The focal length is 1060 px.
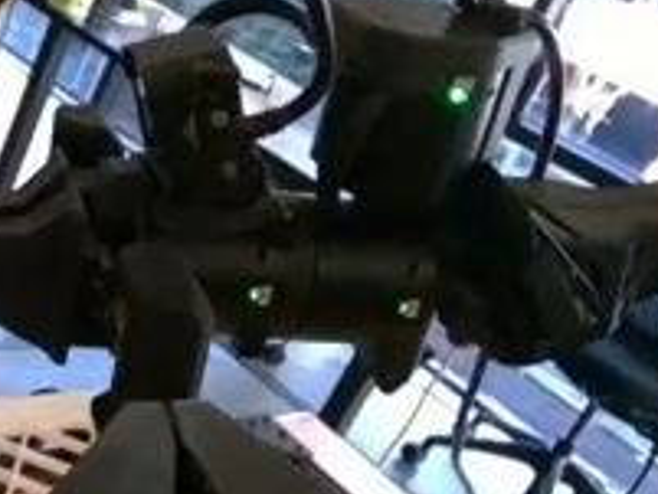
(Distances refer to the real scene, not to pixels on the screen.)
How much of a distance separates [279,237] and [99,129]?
10.2cm

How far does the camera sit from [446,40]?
377 millimetres

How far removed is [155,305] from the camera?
313mm

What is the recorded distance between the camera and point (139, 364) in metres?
0.315

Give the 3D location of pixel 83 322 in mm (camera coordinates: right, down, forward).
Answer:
(-87, 27, 370)

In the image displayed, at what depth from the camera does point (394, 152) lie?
1.280 feet

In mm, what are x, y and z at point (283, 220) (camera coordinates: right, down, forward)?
(-18, -9, 390)

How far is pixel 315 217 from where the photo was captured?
401mm

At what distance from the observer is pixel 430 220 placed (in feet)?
1.363

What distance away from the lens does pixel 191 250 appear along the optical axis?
37.7 centimetres

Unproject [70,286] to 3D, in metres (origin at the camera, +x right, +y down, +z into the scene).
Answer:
(-0.091, 0.014, 0.364)

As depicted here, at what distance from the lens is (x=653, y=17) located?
362.0 cm

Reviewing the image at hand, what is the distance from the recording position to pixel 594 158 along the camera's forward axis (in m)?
3.726
